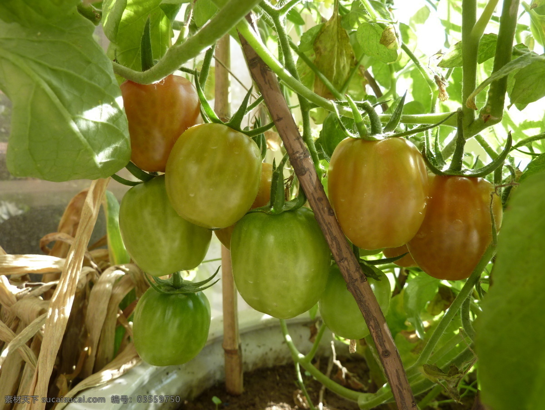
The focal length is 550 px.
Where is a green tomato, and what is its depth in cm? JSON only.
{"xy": [280, 261], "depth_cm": 27.0}
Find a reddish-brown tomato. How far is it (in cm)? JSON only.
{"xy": [378, 190], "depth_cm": 25.7}
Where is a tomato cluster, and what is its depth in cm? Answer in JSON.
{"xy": [277, 234], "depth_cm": 27.1}
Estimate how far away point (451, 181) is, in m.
0.288
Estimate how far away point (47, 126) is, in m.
0.222
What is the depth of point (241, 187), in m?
0.268
